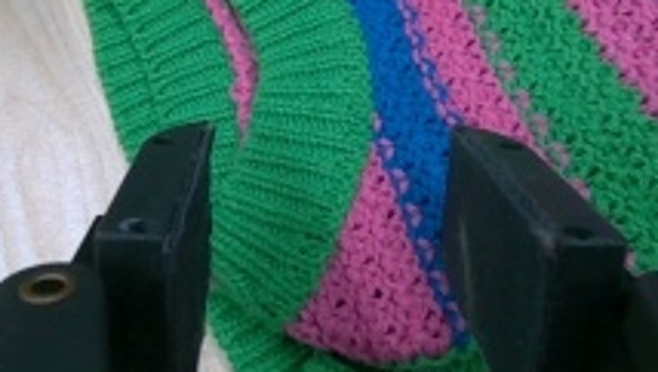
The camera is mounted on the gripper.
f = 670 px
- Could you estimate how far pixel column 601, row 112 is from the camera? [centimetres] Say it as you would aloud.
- ten centimetres
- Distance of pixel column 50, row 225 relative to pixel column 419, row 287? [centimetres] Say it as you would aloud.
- nine centimetres
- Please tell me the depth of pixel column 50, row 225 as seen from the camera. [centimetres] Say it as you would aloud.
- fourteen centimetres
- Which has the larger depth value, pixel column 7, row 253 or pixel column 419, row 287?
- pixel column 7, row 253
